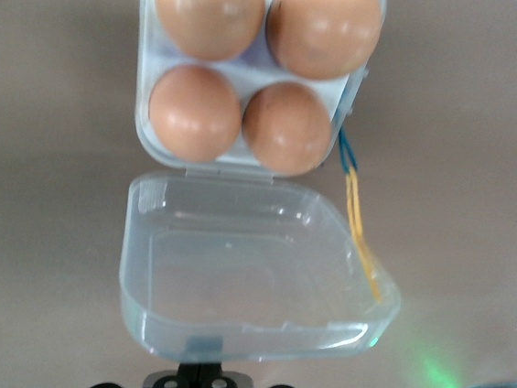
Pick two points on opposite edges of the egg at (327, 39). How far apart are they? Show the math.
Physical size ≈ 4.7 cm
Edge pixels: (268, 39), (378, 39)
Size in the image = 378 - 268 = 110 px
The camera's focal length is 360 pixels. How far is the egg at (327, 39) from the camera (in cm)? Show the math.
Depth = focal length * physical size / size in the image = 360 * 4.7 / 110 = 15.4 cm
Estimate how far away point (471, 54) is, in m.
0.201
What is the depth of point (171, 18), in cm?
13.7
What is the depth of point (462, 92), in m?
0.214
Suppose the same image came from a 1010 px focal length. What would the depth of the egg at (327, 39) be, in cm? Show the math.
Depth = focal length * physical size / size in the image = 1010 * 4.7 / 110 = 43.2 cm
